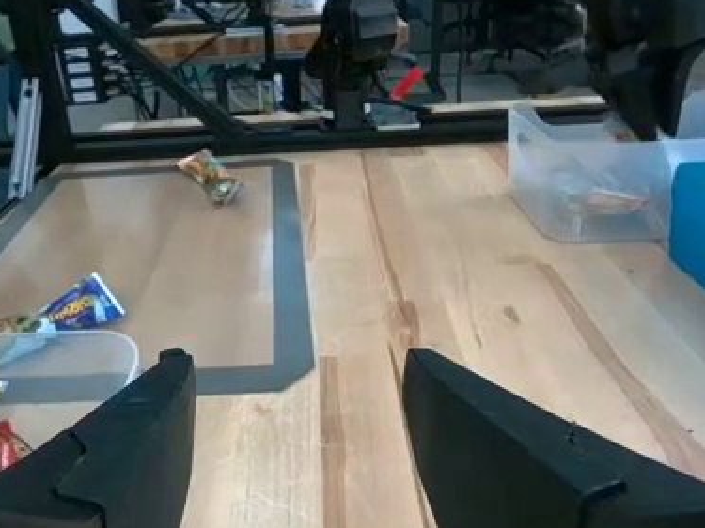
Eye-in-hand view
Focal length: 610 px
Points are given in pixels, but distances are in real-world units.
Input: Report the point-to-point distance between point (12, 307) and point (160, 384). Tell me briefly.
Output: Close to 41.2 centimetres.
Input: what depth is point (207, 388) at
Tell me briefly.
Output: It's roughly 35.2 centimetres from the lens.
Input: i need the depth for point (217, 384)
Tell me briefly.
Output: Estimated at 35.6 centimetres.
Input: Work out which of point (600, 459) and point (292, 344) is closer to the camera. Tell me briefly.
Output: Closer: point (600, 459)
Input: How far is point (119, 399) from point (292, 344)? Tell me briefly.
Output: Roughly 31.5 centimetres.
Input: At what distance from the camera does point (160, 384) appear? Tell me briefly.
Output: I'd estimate 8.5 centimetres.
